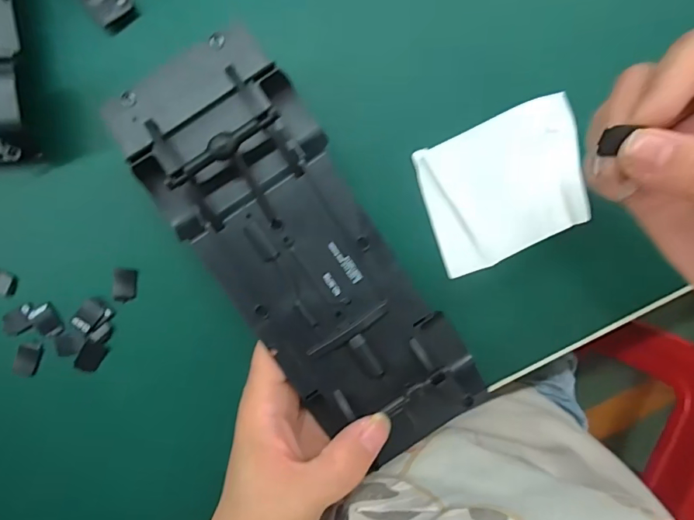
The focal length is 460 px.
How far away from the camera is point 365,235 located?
196 millimetres

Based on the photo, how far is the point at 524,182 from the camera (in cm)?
24.1

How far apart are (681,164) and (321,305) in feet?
0.45

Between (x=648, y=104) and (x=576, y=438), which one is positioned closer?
(x=648, y=104)

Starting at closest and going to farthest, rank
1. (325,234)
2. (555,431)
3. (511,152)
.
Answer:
(325,234) < (511,152) < (555,431)

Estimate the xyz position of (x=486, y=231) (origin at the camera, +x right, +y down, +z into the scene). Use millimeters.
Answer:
(73, -15, 241)

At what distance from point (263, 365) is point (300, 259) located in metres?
0.05

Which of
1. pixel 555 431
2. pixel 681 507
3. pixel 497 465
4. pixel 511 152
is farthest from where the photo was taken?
pixel 681 507

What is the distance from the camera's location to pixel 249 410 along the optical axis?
0.20 m

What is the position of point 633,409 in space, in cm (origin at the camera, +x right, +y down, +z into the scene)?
(61.8, 32.3, 99.5)

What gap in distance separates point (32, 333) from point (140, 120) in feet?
0.42

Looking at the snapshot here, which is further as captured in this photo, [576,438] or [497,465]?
[576,438]

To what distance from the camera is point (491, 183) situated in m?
0.24

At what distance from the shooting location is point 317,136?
203 mm

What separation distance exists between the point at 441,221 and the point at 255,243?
10.0 cm

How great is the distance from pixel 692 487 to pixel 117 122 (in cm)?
73.5

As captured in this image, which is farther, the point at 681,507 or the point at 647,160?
the point at 681,507

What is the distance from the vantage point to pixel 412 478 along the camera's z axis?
0.23 metres

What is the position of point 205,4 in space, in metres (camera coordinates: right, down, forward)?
(-0.070, -0.127, 0.229)

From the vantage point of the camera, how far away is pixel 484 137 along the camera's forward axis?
23.8 centimetres

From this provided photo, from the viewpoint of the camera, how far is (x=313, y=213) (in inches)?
7.66

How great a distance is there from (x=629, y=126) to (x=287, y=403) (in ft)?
0.55

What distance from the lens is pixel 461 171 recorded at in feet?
0.78
